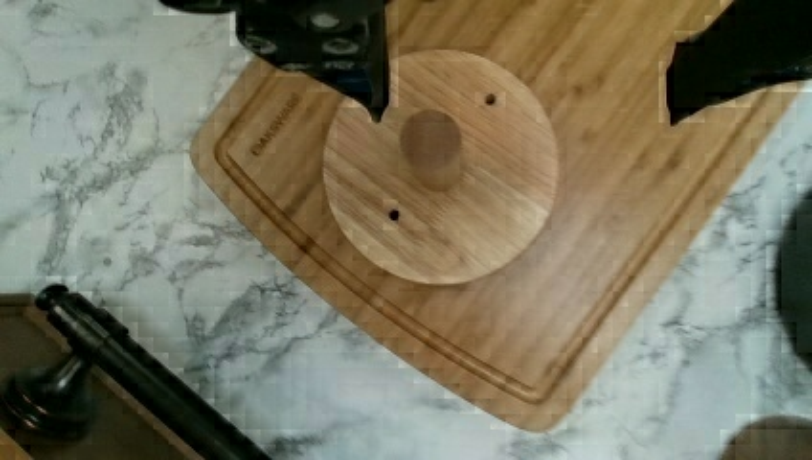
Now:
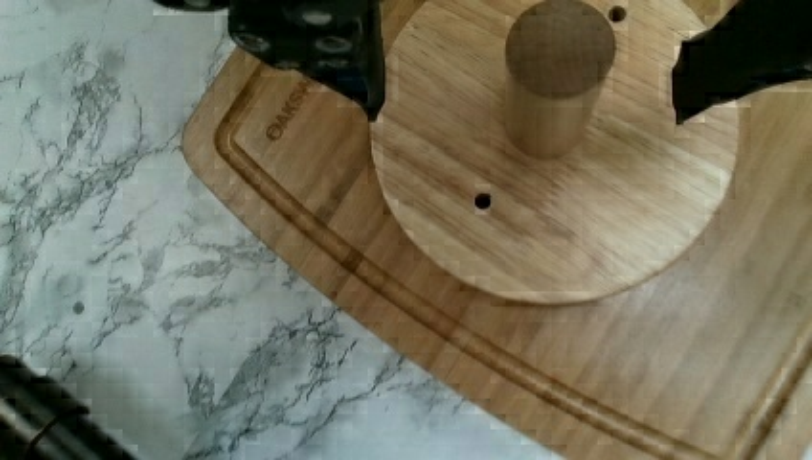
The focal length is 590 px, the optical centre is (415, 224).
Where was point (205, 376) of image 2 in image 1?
[199, 316]
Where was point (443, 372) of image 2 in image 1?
[364, 324]
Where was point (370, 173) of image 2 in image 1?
[321, 188]
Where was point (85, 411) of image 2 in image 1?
[127, 331]
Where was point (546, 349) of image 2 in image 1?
[430, 313]
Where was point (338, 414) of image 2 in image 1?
[291, 348]
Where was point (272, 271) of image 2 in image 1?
[250, 246]
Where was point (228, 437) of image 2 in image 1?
[214, 359]
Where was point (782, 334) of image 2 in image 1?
[578, 313]
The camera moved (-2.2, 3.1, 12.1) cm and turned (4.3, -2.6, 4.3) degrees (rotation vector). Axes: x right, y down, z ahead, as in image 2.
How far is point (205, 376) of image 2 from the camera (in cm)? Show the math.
In image 1: (199, 316)
Lens distortion: small
Corrected for the turn = (199, 316) rotated by (-4.3, 2.6, -4.3) degrees = (235, 375)
Parallax in x = 235 - 205 = 30 px
Pixels from centre = 235 - 415 = -180 px
Depth = (focal length * move right - pixels from centre * move ahead) / parallax = (590 * (-2.2) - (-180) * 12.1) / 30 = (-1298 - (-2178)) / 30 = 880 / 30 = 29.3 cm
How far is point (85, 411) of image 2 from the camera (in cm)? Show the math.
In image 1: (127, 331)
Lens distortion: small
Corrected for the turn = (127, 331) rotated by (-4.3, 2.6, -4.3) degrees = (165, 395)
Parallax in x = 165 - 85 = 80 px
Pixels from centre = 165 - 415 = -250 px
Depth = (focal length * move right - pixels from centre * move ahead) / parallax = (590 * (-2.2) - (-250) * 12.1) / 80 = (-1298 - (-3025)) / 80 = 1727 / 80 = 21.6 cm
